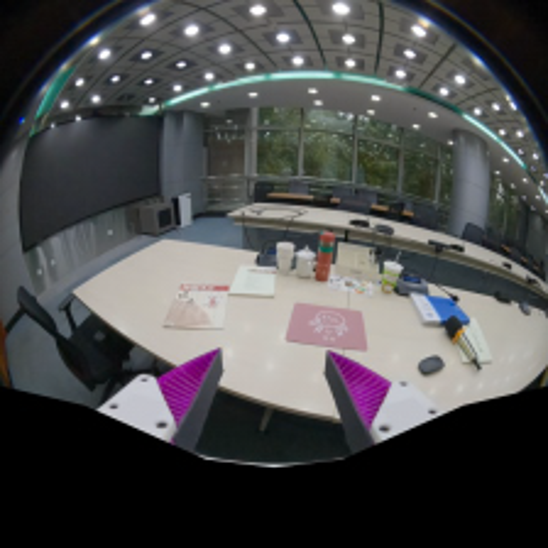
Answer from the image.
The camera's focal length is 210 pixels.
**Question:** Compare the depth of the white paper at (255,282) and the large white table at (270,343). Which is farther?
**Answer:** the white paper

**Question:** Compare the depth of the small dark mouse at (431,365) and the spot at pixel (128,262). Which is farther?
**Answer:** the spot at pixel (128,262)

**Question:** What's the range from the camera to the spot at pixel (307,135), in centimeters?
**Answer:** 452.4 centimeters

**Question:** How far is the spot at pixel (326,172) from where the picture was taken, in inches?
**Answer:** 191.7 inches

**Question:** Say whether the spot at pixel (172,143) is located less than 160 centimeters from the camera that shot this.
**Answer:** no

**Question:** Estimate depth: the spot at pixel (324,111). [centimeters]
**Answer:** 409.1 centimeters

